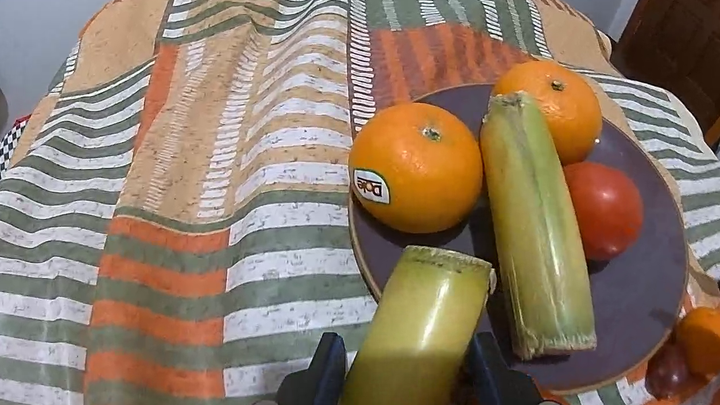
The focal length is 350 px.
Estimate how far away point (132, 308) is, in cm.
11.7
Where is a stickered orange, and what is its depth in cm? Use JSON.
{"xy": [418, 170], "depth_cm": 13.6}
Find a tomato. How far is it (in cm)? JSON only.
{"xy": [604, 210], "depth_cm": 13.8}
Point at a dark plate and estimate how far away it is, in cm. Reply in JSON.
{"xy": [639, 308], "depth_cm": 15.2}
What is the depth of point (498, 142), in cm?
13.9
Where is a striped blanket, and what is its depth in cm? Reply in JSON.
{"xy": [180, 170], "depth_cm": 16.8}
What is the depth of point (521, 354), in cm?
12.5
